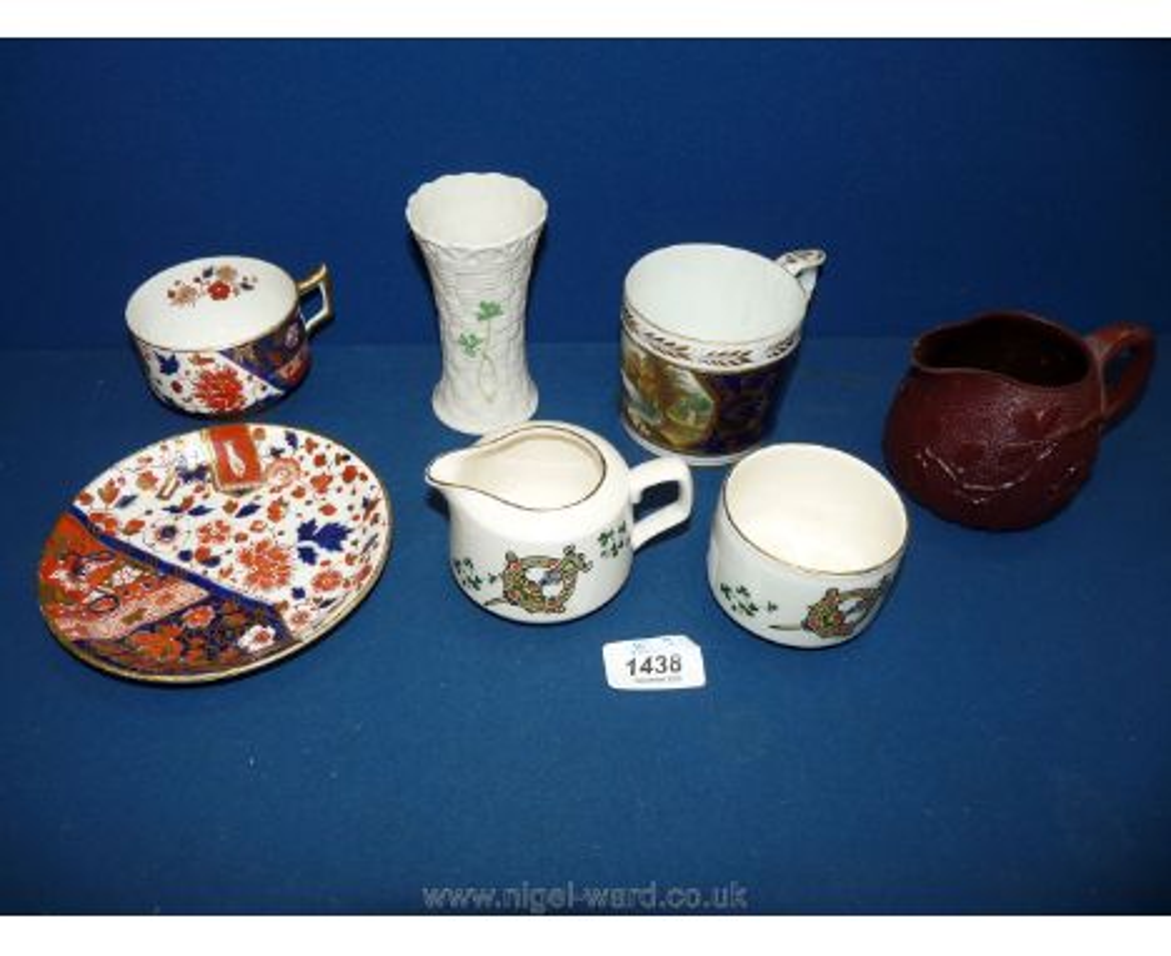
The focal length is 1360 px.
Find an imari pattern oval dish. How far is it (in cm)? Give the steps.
Location: (213, 554)
Endpoints: (41, 609), (386, 499)
Apparent size = √((386 - 41)² + (609 - 499)²) = 362 px
Real size ≈ 15.6 cm
Distance from the camera = focal length · real size / apparent size = 1360 · 15.6 / 362 = 58.6 cm
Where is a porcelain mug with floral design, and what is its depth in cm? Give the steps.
Location: (709, 346)
Endpoints: (661, 451), (751, 254)
Apparent size = √((751 - 661)² + (451 - 254)²) = 217 px
Real size ≈ 9.8 cm
Distance from the camera = focal length · real size / apparent size = 1360 · 9.8 / 217 = 61.4 cm
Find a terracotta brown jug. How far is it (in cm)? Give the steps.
Location: (1009, 414)
Endpoints: (894, 474), (1152, 339)
Apparent size = √((1152 - 894)² + (474 - 339)²) = 291 px
Real size ≈ 12.4 cm
Distance from the camera = focal length · real size / apparent size = 1360 · 12.4 / 291 = 58.0 cm
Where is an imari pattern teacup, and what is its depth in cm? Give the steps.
Location: (226, 334)
Endpoints: (136, 346), (331, 314)
Apparent size = √((331 - 136)² + (346 - 314)²) = 198 px
Real size ≈ 9.3 cm
Distance from the camera = focal length · real size / apparent size = 1360 · 9.3 / 198 = 63.9 cm
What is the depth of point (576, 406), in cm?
67.0
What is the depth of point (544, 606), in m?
0.548
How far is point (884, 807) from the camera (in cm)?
52.6
